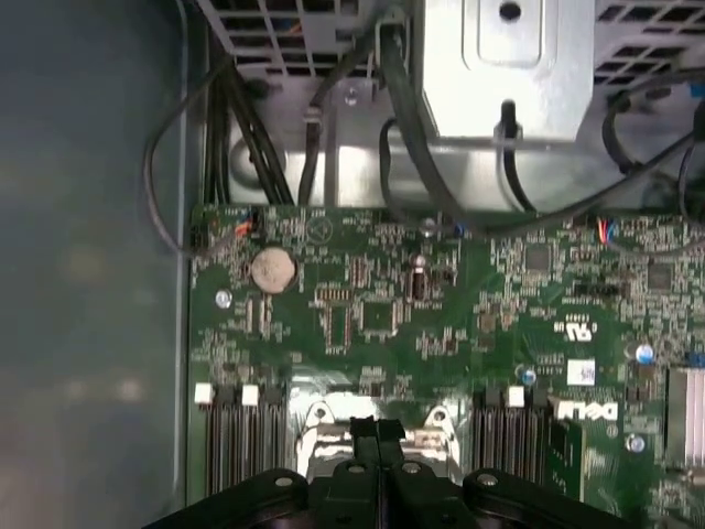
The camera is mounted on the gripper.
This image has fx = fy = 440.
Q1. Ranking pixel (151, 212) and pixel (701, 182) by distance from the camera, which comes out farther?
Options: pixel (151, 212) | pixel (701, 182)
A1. pixel (701, 182)

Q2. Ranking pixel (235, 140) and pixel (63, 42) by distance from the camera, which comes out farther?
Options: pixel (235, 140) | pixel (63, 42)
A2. pixel (235, 140)

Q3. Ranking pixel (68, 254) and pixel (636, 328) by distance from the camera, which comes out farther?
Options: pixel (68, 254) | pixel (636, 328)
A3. pixel (636, 328)

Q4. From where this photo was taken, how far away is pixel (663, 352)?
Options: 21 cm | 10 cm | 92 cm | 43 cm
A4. 21 cm

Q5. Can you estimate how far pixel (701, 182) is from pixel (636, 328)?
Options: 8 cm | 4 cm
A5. 8 cm

